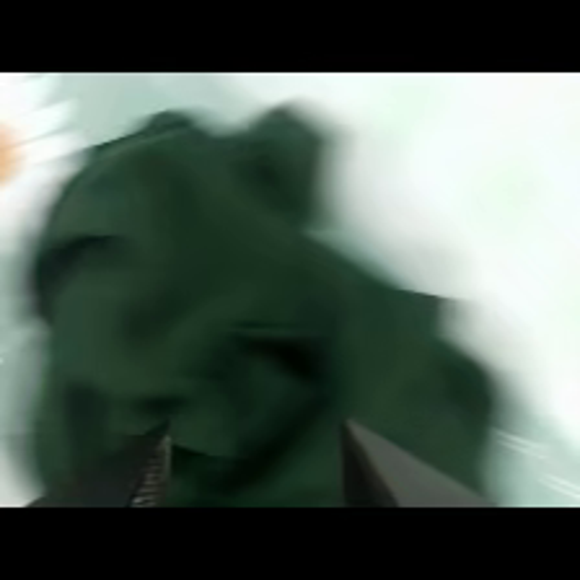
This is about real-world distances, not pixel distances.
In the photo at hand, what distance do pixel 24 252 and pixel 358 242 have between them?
0.715 ft

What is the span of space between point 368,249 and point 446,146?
0.068 m

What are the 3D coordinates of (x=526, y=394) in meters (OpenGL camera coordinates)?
(0.151, -0.039, -0.326)

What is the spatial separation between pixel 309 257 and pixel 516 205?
0.366 ft

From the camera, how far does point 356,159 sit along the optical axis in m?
0.334

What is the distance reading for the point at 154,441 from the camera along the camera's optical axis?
173 millimetres

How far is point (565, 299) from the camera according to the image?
31.4 centimetres

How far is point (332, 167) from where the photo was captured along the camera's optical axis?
33.8 cm

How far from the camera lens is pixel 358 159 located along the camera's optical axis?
333 millimetres

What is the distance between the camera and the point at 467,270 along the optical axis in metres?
0.324

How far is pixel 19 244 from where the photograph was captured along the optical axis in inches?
15.53

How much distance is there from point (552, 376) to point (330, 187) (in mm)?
160

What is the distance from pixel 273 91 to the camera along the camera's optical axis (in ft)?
1.119

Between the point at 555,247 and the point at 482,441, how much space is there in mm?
112

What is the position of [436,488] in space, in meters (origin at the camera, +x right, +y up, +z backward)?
(0.043, -0.039, -0.140)

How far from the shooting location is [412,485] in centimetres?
14.2

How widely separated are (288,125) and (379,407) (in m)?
0.167

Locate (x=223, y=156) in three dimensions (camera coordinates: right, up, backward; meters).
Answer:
(-0.016, 0.094, -0.336)
